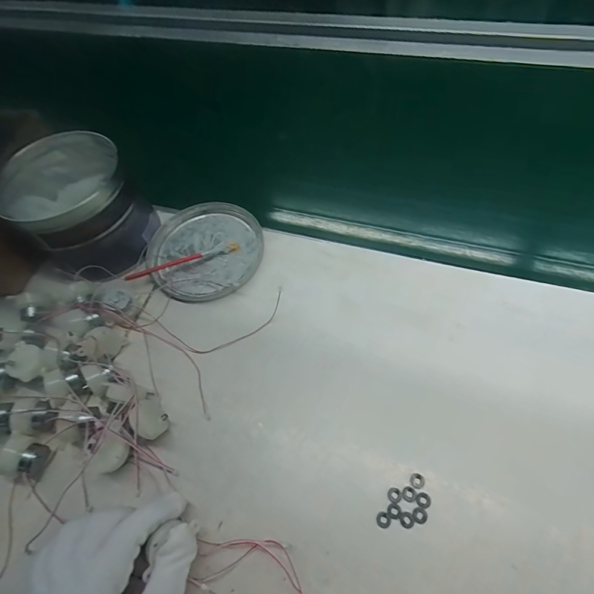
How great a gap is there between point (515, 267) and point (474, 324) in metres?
0.08

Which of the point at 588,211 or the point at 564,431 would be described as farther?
the point at 588,211

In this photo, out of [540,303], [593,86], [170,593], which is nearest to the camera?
[170,593]

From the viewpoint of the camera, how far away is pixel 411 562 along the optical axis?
0.859 feet

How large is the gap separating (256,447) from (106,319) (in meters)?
0.20

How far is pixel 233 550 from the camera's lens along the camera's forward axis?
0.27 metres

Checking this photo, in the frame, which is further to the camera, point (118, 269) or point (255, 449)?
point (118, 269)

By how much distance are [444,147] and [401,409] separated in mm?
717

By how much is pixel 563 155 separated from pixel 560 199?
9.2cm

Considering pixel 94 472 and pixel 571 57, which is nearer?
pixel 94 472

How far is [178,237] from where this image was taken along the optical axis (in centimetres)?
44.7

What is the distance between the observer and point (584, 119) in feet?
2.46

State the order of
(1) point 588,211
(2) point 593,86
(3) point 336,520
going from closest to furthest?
1. (3) point 336,520
2. (2) point 593,86
3. (1) point 588,211

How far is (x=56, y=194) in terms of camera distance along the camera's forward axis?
439mm

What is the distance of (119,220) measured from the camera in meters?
0.38

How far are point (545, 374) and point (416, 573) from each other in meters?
0.20

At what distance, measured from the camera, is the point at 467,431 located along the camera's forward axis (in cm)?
30.7

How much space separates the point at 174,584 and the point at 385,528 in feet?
0.49

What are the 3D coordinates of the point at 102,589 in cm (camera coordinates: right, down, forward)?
(-12.2, 18.3, 23.3)

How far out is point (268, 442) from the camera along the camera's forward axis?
31.0cm

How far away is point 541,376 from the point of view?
0.33m

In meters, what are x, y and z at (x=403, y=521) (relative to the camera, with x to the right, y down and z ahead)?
(0.078, 0.166, 0.275)

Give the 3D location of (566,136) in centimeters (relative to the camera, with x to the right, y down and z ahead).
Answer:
(55.7, -33.1, 76.9)
